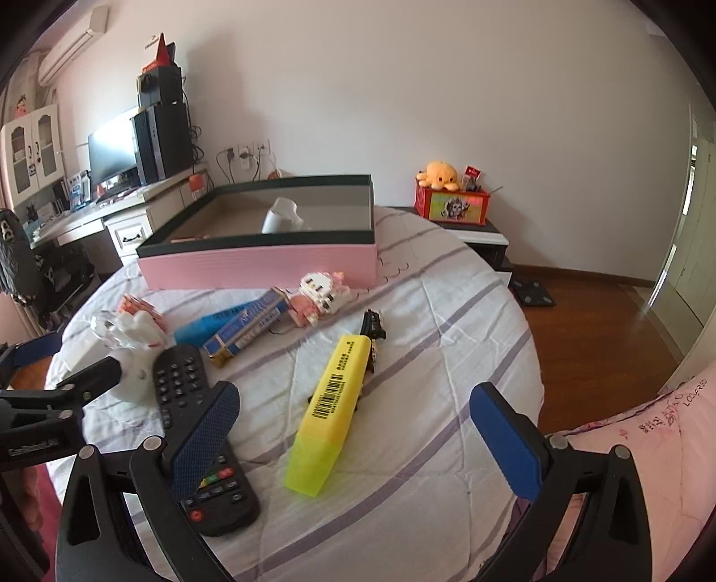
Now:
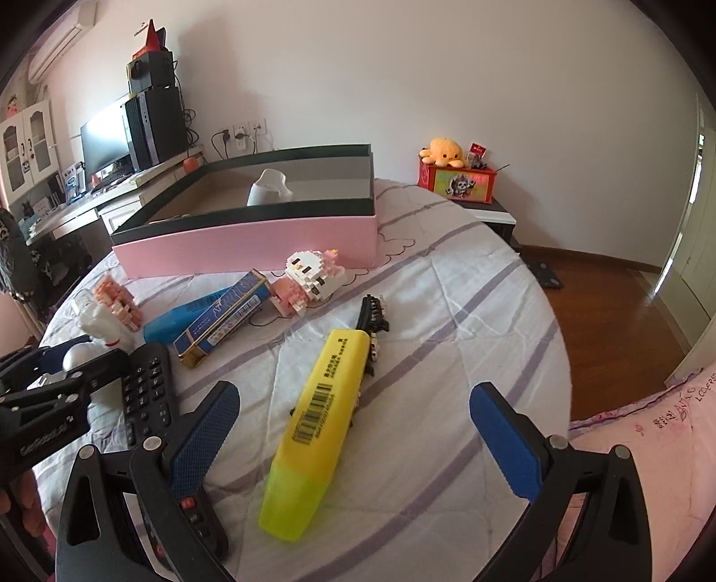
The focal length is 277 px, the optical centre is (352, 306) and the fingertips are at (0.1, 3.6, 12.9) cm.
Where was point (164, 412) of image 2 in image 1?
[202, 401]
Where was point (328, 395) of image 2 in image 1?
[340, 383]
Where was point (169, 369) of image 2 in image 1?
[202, 366]
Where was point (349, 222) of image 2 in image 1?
[353, 249]
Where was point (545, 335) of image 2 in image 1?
[517, 343]
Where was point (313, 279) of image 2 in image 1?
[325, 296]
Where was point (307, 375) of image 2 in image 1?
[321, 372]
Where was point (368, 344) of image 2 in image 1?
[370, 347]
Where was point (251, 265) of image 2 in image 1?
[269, 282]
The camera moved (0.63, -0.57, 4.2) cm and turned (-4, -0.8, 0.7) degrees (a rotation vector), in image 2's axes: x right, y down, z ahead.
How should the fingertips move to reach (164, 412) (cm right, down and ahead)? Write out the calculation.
Match in image 1: (202, 401)
Lens distortion: too large to triangulate
Depth ≈ 11.8 cm
Right of the camera ≈ -10.3 cm
Down from the camera ≈ 5.8 cm
Offset = (right, down, depth) - fingertips = (-10.3, 5.8, 11.8) - (0.1, 3.6, 12.9) = (-10.4, 2.2, -1.1) cm
Would closing now pinch that exact spot? no
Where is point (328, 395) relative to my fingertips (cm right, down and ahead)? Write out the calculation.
Match in image 1: (340, 383)
Lens distortion: small
Corrected for the turn = (340, 383) rotated by (4, 0.8, -0.7) degrees = (345, 363)
Parallax in y = 363 - 395 = -32 px
Pixels from centre = 363 - 306 = 57 px
Depth = (focal length × move down - pixels from centre × move ahead) / parallax = (277 × (-0.57) - 57 × 4.2) / (-32) = (-157.89 - 239.4) / (-32) = -397.29 / (-32) = 12.4 cm
Right of the camera = (x - centre x) × depth / focal length = (328 - 352) × 12.4 / 277 = -1.1 cm
Down from the camera = (y - centre y) × depth / focal length = (395 - 306) × 12.4 / 277 = 4.0 cm
Offset = (right, down, depth) - fingertips = (-1.1, 4.0, 12.4) - (0.1, 3.6, 12.9) = (-1.2, 0.4, -0.5) cm
Would closing now pinch that exact spot? yes
